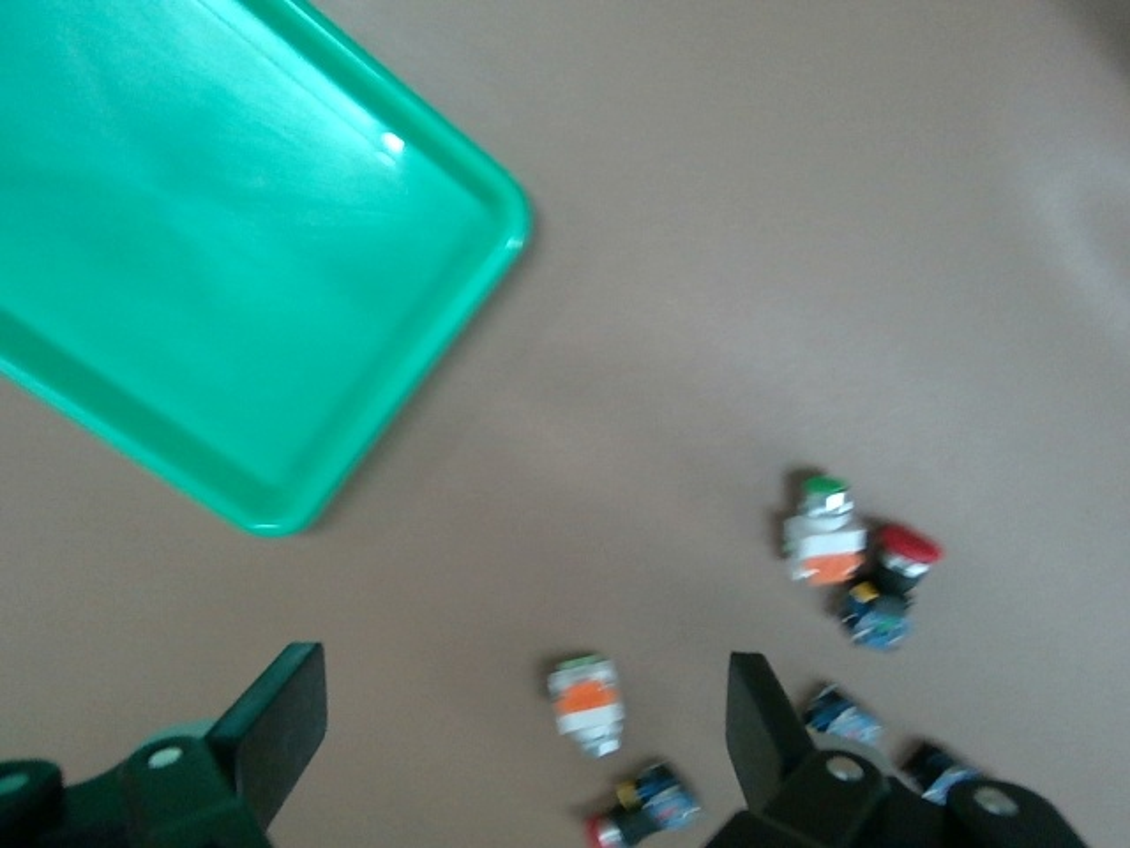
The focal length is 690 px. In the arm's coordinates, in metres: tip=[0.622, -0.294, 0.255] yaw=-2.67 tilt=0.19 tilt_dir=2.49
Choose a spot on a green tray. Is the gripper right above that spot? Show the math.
Green tray: pixel (228, 228)
Going straight down, the gripper lands at: (517, 427)
Gap right in the image: about -0.152 m
Gap up in the image: about 0.119 m
Image right, in the arm's axes = (cos(yaw), sin(yaw)) = (cos(-2.67), sin(-2.67)) = (-0.891, -0.454)
Image up, in the arm's axes = (-sin(yaw), cos(yaw)) = (0.454, -0.891)
Move = gap right * image right + gap up * image up = -0.152 * (-0.891, -0.454) + 0.119 * (0.454, -0.891) = (0.189, -0.037) m
Goal = tip + move = (0.622, -0.294) + (0.189, -0.037) = (0.811, -0.331) m
Length of the move = sqrt(0.189^2 + (-0.037)^2) = 0.193 m
Lined up (within 0.02 m)? 0.193 >= 0.02, so no
